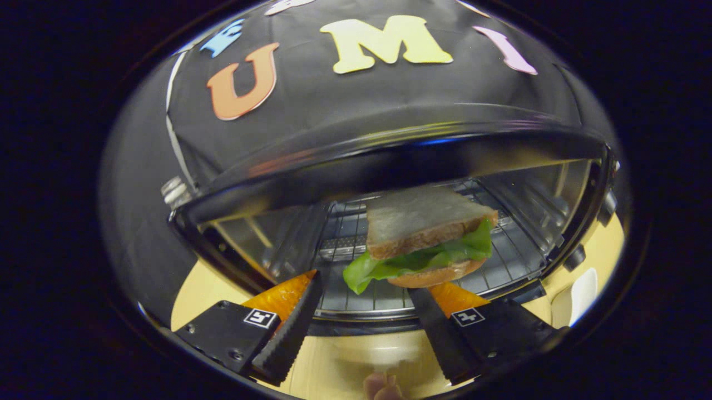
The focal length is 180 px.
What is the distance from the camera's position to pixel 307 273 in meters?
0.142

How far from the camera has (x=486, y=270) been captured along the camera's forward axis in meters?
0.142

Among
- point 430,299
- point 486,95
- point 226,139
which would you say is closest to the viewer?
point 430,299

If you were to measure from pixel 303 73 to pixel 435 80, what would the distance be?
0.363 m

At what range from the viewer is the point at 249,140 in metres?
0.452

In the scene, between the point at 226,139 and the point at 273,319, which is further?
the point at 226,139

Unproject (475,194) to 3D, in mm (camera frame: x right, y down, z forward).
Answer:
(184, -17, 235)

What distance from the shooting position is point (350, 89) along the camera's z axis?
0.384 m

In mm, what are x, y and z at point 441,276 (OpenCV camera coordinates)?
(53, 52, 95)

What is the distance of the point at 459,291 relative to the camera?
9.5 centimetres

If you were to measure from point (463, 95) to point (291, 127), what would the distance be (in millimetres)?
504

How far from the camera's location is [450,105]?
1.237 feet

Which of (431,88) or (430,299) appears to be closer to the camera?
(430,299)

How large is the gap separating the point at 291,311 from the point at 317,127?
48.1cm

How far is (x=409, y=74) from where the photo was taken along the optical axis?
34.4 centimetres

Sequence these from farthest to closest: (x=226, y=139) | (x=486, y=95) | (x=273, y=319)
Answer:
(x=226, y=139)
(x=486, y=95)
(x=273, y=319)

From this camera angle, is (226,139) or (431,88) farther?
(226,139)

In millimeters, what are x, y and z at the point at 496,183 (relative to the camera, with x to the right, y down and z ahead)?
(199, -34, 198)

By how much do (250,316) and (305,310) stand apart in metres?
0.042

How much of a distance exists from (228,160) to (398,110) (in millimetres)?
582

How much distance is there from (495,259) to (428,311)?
0.124 metres

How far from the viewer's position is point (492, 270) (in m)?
0.137

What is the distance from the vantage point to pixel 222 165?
0.498 metres
